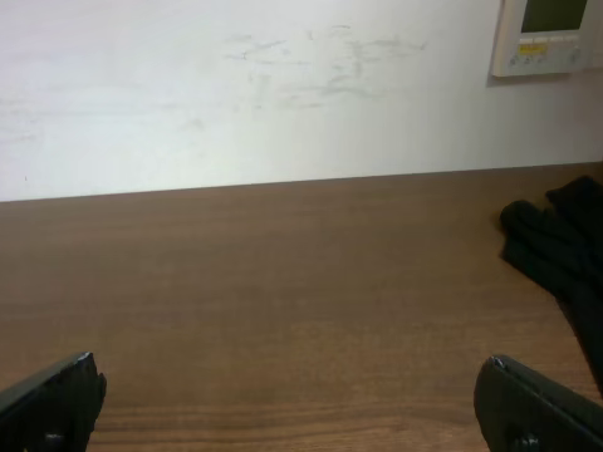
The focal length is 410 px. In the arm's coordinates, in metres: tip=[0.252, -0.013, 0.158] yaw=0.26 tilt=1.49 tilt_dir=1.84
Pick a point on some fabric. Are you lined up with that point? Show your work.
Fabric: pixel (602, 249)
Where the gripper would land, going straight down: below the picture
Error right in the picture ~ 0.308 m
Error up in the picture ~ 0.282 m
Picture right, in the arm's axes = (cos(yaw), sin(yaw)) = (cos(0.26), sin(0.26)) = (0.966, 0.257)
Picture up, in the arm's axes = (-sin(yaw), cos(yaw)) = (-0.257, 0.966)
Move = error right * picture right + error up * picture up = 0.308 * (0.966, 0.257) + 0.282 * (-0.257, 0.966) = (0.225, 0.352) m
Goal = tip + move = (0.252, -0.013) + (0.225, 0.352) = (0.477, 0.339) m
Length of the move = sqrt(0.225**2 + 0.352**2) = 0.418 m
Lined up (within 0.02 m)? 0.418 >= 0.02, so no
